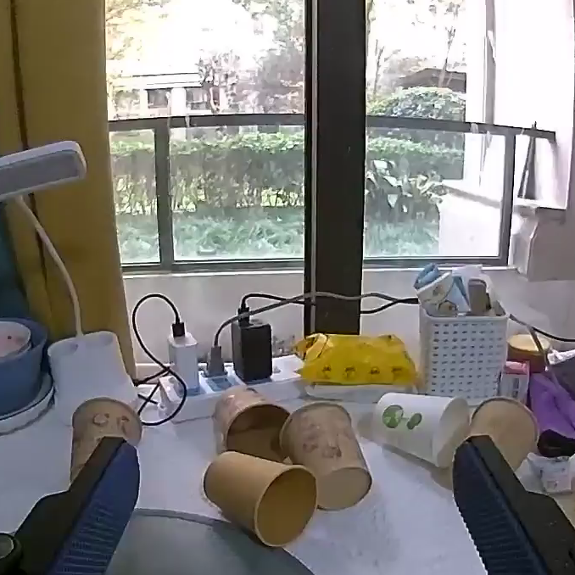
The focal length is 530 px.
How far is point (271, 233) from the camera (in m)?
2.13
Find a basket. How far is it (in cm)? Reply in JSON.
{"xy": [460, 349], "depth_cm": 57.4}
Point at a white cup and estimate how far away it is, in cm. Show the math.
Position in the image: (422, 427)
Endpoints: (418, 457), (424, 395)
Apparent size = √((424 - 418)² + (457 - 395)²) = 62 px
Physical size ≈ 6.0 cm
Distance from the camera = focal length · physical size / apparent size = 530 · 6.0 / 62 = 51.3 cm
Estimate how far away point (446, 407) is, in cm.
46.5
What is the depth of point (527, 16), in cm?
184.2
